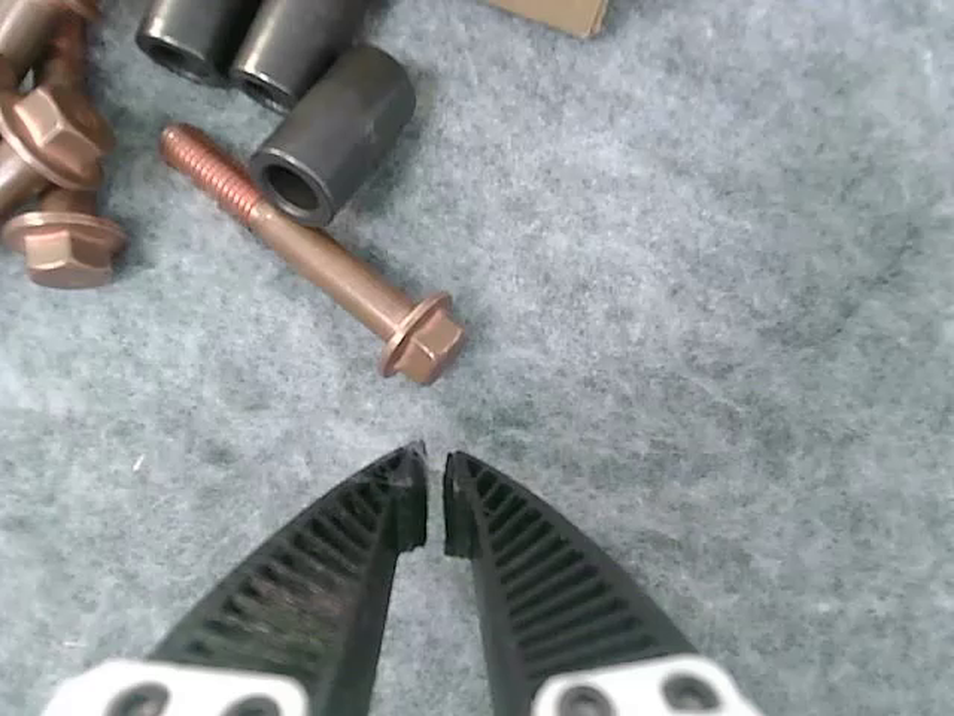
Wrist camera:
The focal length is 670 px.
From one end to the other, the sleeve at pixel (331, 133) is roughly 3.6 centimetres.
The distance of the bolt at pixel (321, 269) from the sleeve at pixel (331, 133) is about 2.5 centimetres.
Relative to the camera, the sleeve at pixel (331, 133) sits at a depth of 12.4 centimetres.
